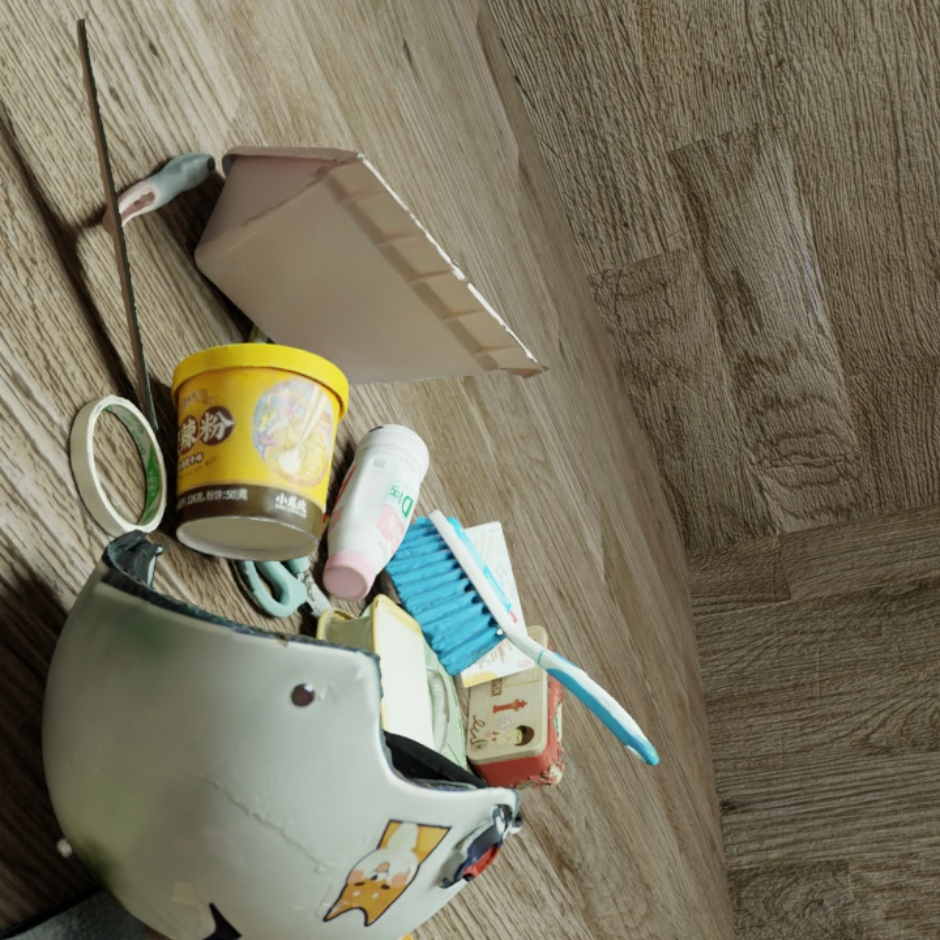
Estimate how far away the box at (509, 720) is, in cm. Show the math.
Edges: (514, 673), (514, 788)
Real size across the line of sight ≈ 12.2 cm
Size in pixels = 788 − 673 = 115 px
Focal length ≈ 1200 px
Distance from the camera = focal length × real size / size in pixels = 1200 × 12.2 / 115 = 127.3 cm
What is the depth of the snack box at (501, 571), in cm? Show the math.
Edges: (466, 527), (498, 678)
Real size across the line of sight ≈ 15.9 cm
Size in pixels = √((498 − 466)² + (678 − 527)²) = 154 px
Distance from the camera = focal length × real size / size in pixels = 1200 × 15.9 / 154 = 123.9 cm
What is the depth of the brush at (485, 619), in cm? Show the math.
Edges: (431, 514), (655, 765)
Real size across the line of sight ≈ 28.1 cm
Size in pixels = √((655 − 431)² + (765 − 514)²) = 336 px
Distance from the camera = focal length × real size / size in pixels = 1200 × 28.1 / 336 = 100.4 cm
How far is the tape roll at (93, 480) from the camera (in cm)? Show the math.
Edges: (103, 396), (145, 532)
Real size across the line of sight ≈ 8.6 cm
Size in pixels = √((145 − 103)² + (532 − 396)²) = 142 px
Distance from the camera = focal length × real size / size in pixels = 1200 × 8.6 / 142 = 72.7 cm
